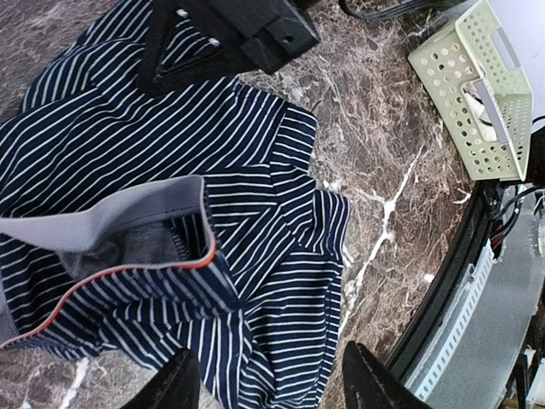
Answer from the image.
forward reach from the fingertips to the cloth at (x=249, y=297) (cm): 8
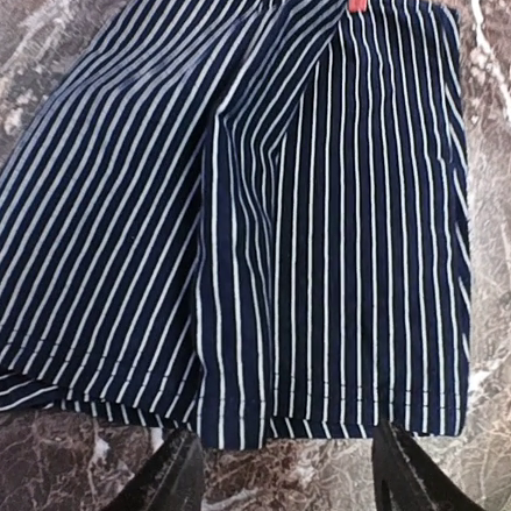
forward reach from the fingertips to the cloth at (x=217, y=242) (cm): 5
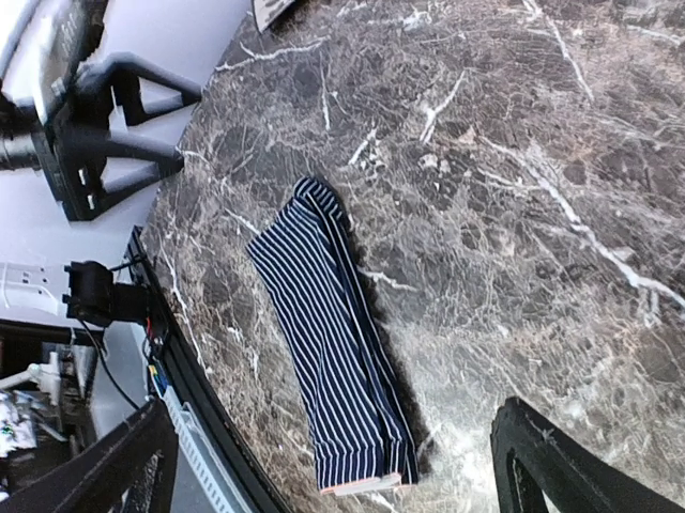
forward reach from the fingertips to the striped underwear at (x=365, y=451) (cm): 9
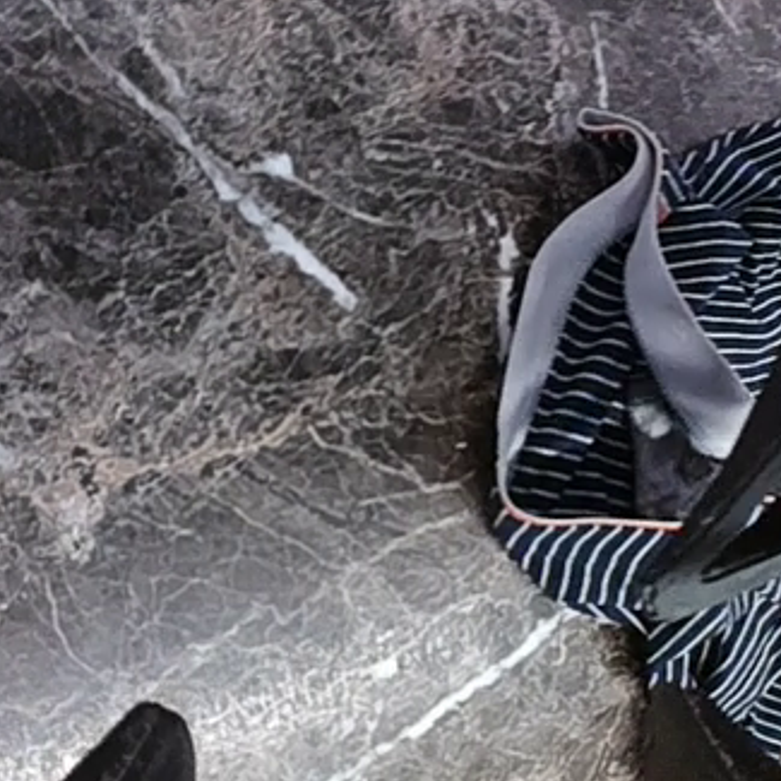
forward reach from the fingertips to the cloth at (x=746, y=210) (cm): 24
